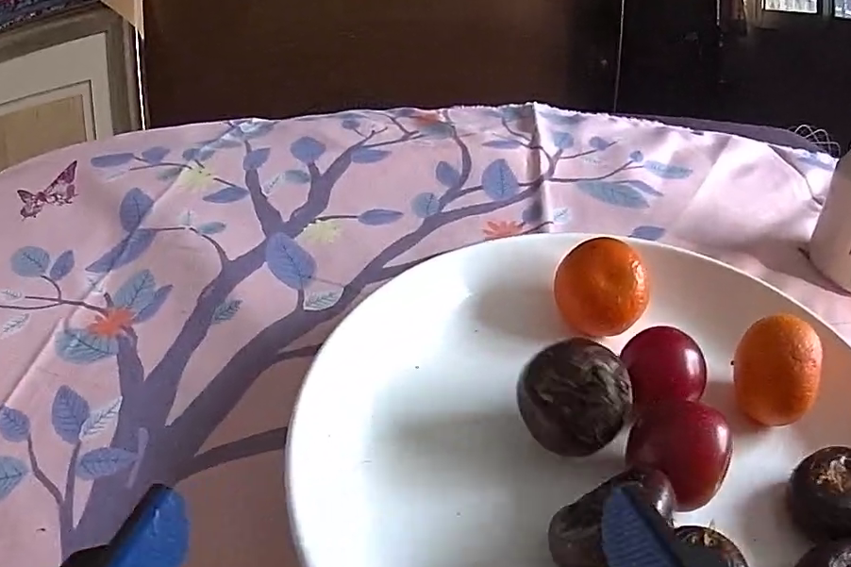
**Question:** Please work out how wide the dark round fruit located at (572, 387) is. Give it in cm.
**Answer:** 4.1 centimeters

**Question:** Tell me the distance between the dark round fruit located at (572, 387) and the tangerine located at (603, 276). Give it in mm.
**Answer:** 67 millimeters

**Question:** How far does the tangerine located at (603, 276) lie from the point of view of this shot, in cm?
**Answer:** 24.0 centimeters

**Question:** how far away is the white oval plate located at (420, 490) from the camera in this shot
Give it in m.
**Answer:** 0.202 meters

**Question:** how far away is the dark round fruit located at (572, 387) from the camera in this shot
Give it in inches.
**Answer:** 7.8 inches

